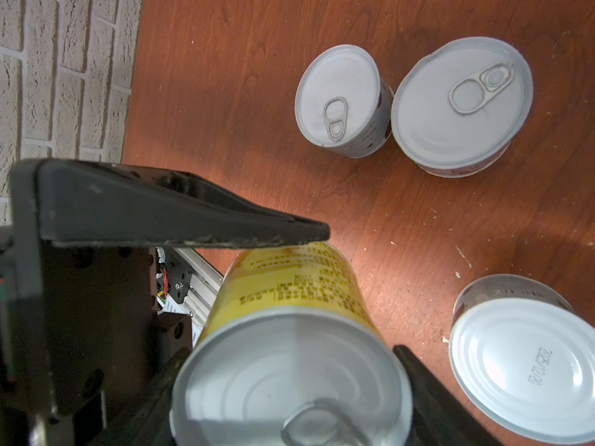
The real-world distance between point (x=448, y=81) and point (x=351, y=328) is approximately 6.6 inches.
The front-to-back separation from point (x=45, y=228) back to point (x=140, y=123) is 17.8 inches.
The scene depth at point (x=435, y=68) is 6.5 inches.
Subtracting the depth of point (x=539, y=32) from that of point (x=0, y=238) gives -4.4 inches.
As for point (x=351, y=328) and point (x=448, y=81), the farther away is point (x=448, y=81).
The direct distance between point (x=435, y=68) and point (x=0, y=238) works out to 8.8 inches.
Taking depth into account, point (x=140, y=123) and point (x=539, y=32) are 24.0 inches apart.
